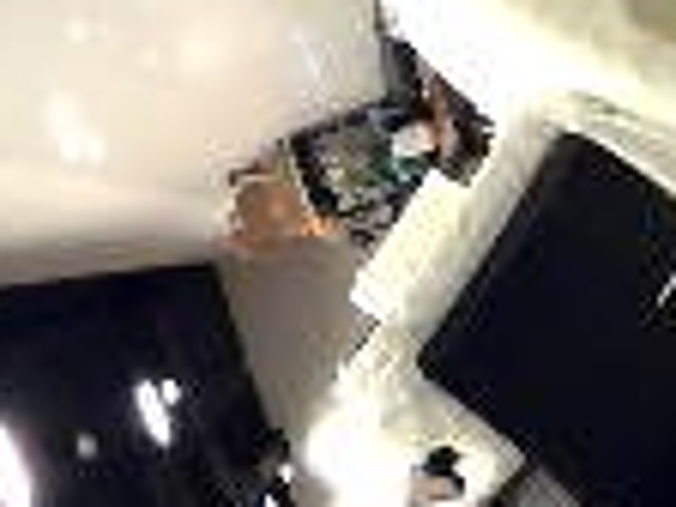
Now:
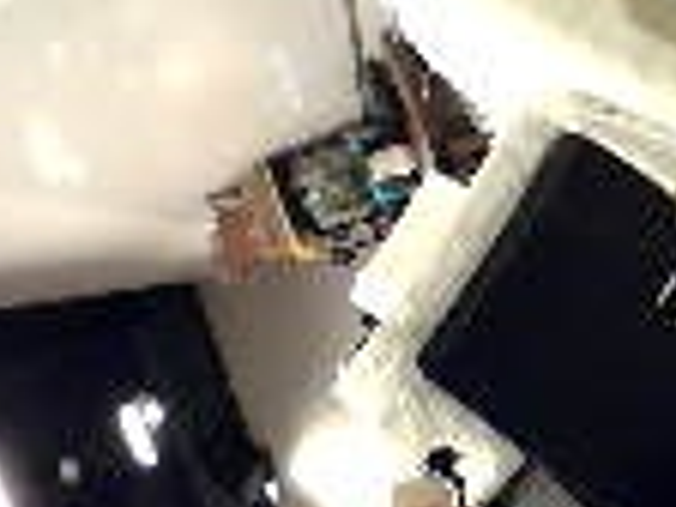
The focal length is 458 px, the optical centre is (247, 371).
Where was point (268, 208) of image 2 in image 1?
[288, 186]
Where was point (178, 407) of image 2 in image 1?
[195, 385]
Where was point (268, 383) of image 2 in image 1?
[286, 362]
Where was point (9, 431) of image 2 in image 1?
[27, 407]
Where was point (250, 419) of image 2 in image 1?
[267, 399]
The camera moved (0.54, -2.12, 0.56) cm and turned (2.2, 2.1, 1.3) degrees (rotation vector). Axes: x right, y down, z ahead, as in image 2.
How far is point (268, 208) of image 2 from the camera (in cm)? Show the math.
Match in image 1: (288, 186)
Lens distortion: too large to triangulate
Depth ~ 231.3 cm
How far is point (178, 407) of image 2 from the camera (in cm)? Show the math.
Match in image 1: (195, 385)
Lens distortion: small
Corrected for the turn = (195, 385) rotated by (-2.2, -2.1, -1.3) degrees = (178, 404)
Parallax in y = 404 - 407 = -3 px, too small to triangulate
Depth ~ 584.8 cm
